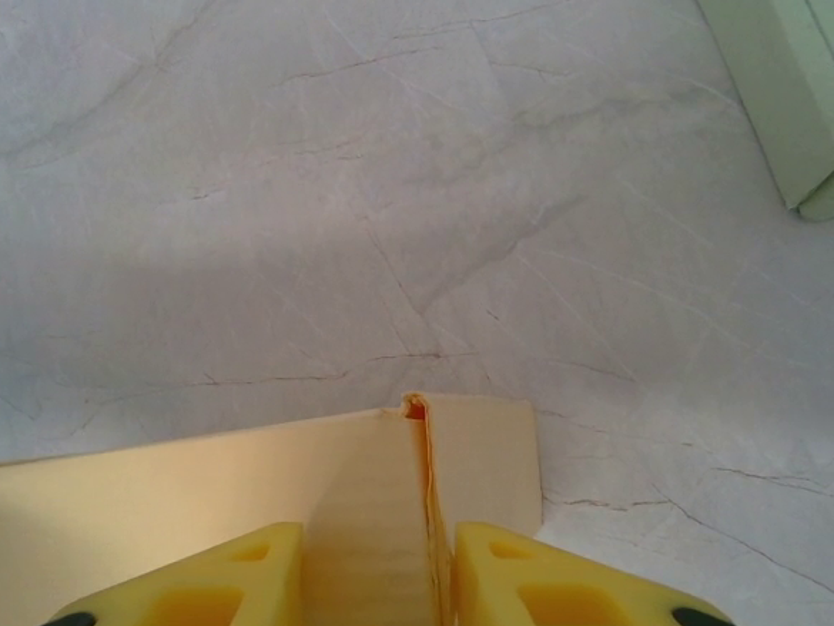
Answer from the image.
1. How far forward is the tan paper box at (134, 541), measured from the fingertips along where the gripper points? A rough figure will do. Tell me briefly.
Something like 12 mm.
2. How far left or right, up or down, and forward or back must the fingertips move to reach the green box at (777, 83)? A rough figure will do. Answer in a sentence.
The fingertips need to go 96 mm right, 69 mm up and 80 mm forward.
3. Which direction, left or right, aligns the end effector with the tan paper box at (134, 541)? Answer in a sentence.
I'd say left.
